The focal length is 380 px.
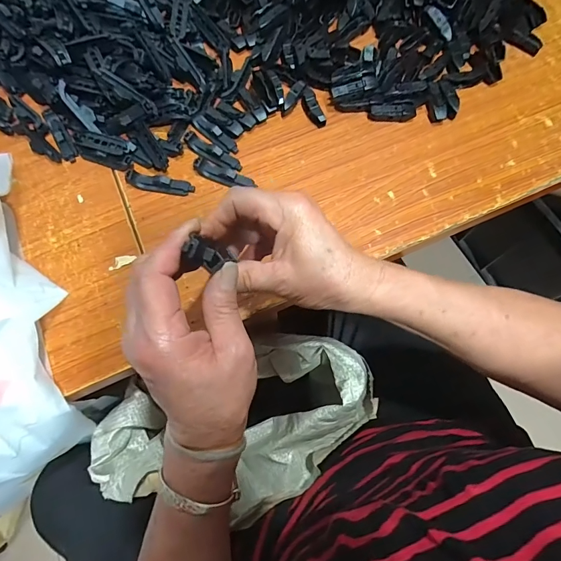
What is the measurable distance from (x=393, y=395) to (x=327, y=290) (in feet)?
0.837

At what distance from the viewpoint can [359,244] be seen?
1.335ft

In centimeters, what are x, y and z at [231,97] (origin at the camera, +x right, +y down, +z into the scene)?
(-6.0, -22.4, 45.9)

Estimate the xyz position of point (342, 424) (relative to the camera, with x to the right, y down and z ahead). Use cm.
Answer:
(7.2, 16.7, 43.8)

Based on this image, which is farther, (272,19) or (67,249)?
(272,19)

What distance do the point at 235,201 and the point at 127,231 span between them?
215mm

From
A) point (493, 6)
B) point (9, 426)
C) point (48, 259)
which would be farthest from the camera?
point (493, 6)

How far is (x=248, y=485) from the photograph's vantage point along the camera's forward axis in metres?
0.475

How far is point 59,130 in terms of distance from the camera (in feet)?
1.471

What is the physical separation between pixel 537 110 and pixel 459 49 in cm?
12.0

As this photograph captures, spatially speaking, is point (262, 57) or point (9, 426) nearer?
point (9, 426)

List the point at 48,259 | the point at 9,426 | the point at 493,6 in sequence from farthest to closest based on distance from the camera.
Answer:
1. the point at 493,6
2. the point at 48,259
3. the point at 9,426

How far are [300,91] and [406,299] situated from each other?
1.030 ft

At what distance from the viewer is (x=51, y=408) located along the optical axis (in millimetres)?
343

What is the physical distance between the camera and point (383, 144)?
17.52 inches

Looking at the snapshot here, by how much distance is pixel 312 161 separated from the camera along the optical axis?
1.446 feet

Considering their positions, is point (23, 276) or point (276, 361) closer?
point (23, 276)

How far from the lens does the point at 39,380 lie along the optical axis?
342 mm

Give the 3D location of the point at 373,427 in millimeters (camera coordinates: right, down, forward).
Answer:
(109, 171, 437)

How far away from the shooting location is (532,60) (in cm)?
47.4

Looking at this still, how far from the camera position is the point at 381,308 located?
269 millimetres

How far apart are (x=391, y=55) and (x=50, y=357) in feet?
1.705

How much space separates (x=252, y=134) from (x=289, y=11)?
0.583ft
